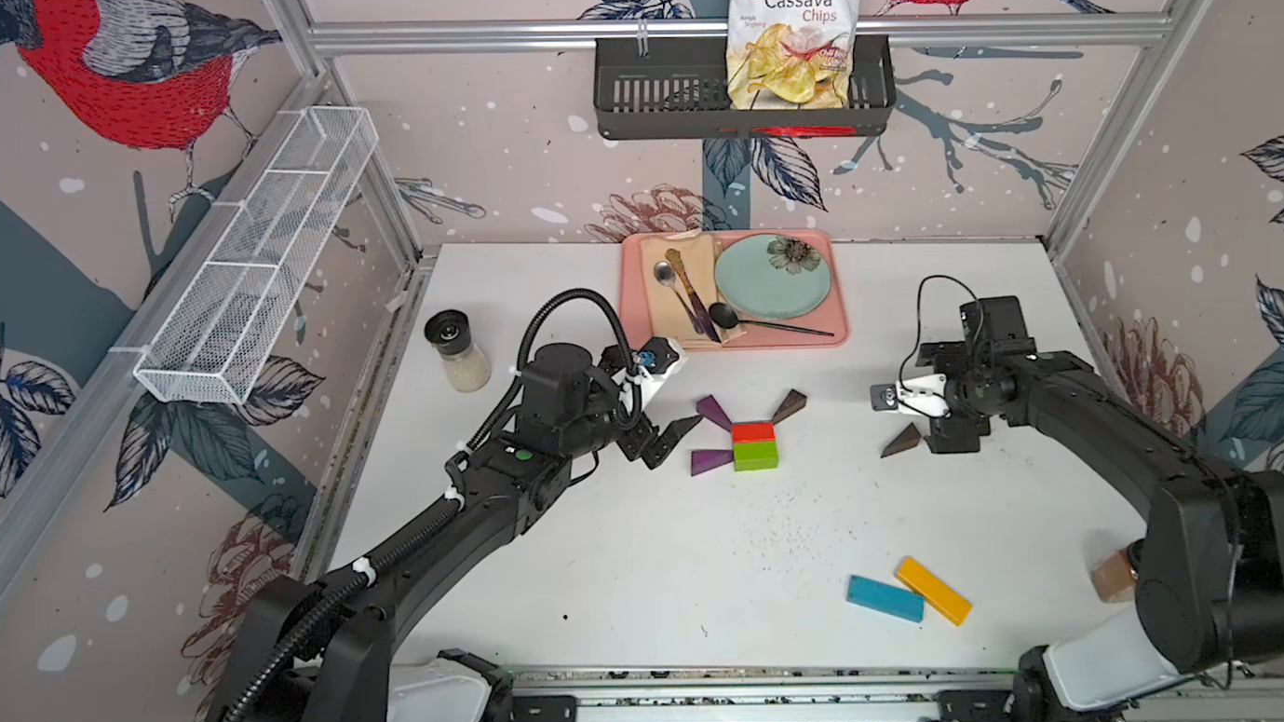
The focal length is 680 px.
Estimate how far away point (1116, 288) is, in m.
1.10
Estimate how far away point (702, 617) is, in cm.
83.3
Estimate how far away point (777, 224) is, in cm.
124.2
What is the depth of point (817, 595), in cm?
84.8
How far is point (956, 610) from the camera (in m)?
0.82
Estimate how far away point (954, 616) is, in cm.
81.9
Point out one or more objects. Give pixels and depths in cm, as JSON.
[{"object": "teal rectangular block", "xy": [869, 592], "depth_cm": 84.3}, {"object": "yellow rectangular block", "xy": [932, 590], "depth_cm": 84.6}, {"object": "green rectangular block", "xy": [747, 453], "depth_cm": 94.1}, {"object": "dark brown wedge", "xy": [794, 401], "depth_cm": 99.1}, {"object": "mint green flower plate", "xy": [763, 277], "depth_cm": 117.2}, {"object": "iridescent gold purple knife", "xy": [674, 258], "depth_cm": 120.2}]
